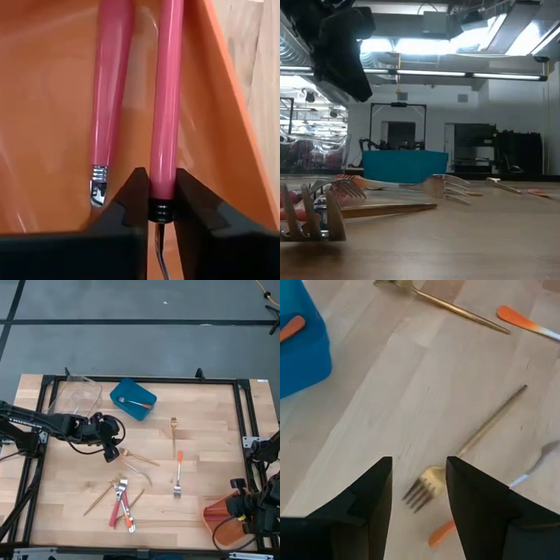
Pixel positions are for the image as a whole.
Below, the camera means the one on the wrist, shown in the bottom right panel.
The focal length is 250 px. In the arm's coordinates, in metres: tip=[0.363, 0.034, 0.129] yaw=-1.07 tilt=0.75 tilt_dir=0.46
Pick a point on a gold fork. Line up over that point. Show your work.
Gold fork: pixel (426, 486)
Going straight down, the gripper lands at: (402, 499)
Offset right in the picture ≈ 0.022 m
Offset up in the picture ≈ 0.011 m
Picture right, in the arm's axes = (cos(yaw), sin(yaw)) = (cos(-1.07), sin(-1.07)) = (0.480, -0.877)
Picture up, in the arm's axes = (-sin(yaw), cos(yaw)) = (0.877, 0.480)
Move = offset right × picture right + offset up × picture up = 0.022 × (0.480, -0.877) + 0.011 × (0.877, 0.480) = (0.020, -0.014) m
Target = tip + move = (0.363, 0.034) + (0.020, -0.014) = (0.383, 0.020) m
Distance to move = √(0.020² + (-0.014)²) = 0.024 m
Lined up to begin with (within 0.02 m)? 0.024 ≥ 0.02, so no
